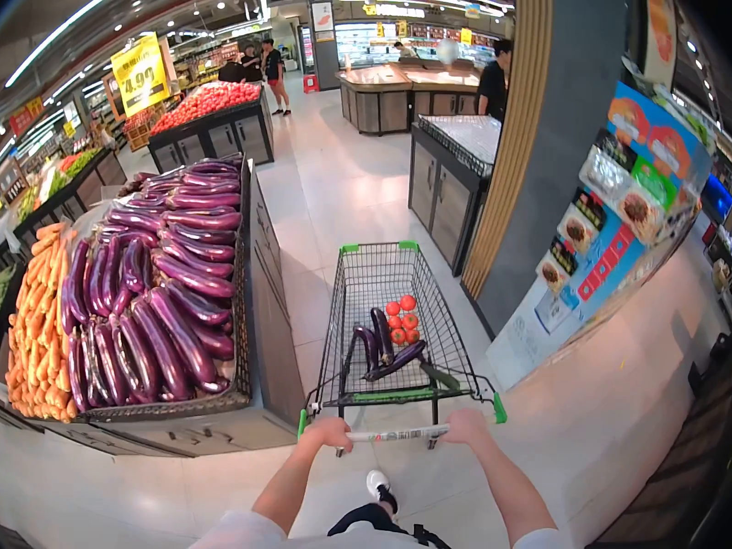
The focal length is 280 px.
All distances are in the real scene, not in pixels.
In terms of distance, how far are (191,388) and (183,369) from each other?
62 millimetres

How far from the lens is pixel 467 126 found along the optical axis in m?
1.876

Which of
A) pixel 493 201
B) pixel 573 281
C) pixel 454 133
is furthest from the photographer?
pixel 454 133

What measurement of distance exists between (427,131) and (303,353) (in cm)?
168.5

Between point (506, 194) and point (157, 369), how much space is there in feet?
5.047

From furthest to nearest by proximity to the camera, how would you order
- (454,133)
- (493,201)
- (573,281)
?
(454,133)
(493,201)
(573,281)

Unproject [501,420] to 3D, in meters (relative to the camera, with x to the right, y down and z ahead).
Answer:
(0.348, 0.363, 0.582)

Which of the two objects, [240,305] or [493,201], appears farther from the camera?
[493,201]

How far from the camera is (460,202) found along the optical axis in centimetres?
164.1

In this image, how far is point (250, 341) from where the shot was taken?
2.743 feet

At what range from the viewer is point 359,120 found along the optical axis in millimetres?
3258

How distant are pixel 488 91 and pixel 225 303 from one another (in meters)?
2.484

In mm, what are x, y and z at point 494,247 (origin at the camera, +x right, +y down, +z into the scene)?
(709, -150, 1431)

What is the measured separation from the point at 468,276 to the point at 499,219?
54.7cm

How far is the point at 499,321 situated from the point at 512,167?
0.869m

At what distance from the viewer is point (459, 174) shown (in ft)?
5.097

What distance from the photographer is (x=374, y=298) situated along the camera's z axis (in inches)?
52.26

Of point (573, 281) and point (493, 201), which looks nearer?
point (573, 281)

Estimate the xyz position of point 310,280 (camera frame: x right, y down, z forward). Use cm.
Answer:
(-39.8, 4.1, 201.3)

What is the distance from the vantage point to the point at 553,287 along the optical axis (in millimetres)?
938

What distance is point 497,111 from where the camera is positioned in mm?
1856

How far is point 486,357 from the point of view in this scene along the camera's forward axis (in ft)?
5.381
